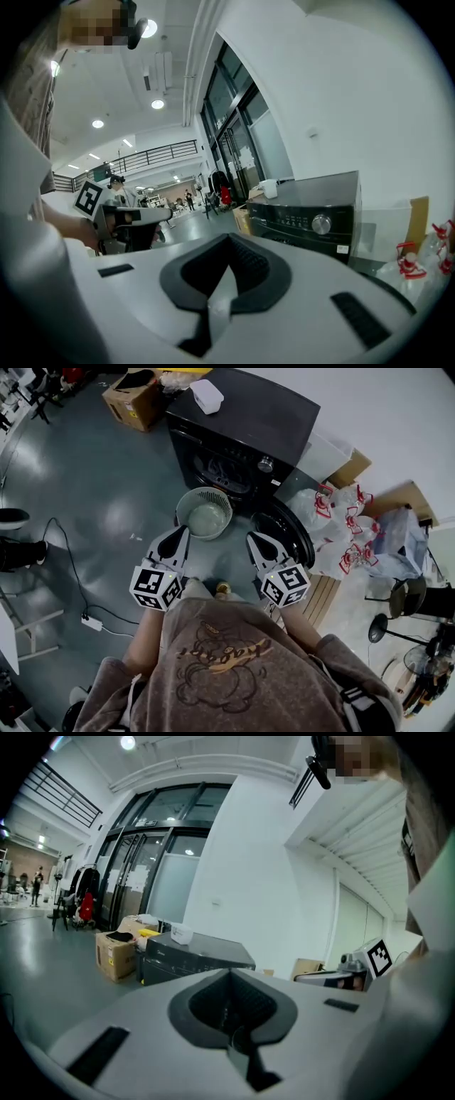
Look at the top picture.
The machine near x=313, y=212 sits 0.3 metres from the camera.
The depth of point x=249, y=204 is 0.7 metres.
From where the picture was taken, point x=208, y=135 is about 4.4 metres away.
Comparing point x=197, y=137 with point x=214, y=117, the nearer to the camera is point x=214, y=117.
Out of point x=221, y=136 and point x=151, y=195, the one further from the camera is point x=151, y=195.
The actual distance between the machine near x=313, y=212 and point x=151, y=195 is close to 6.6 metres.
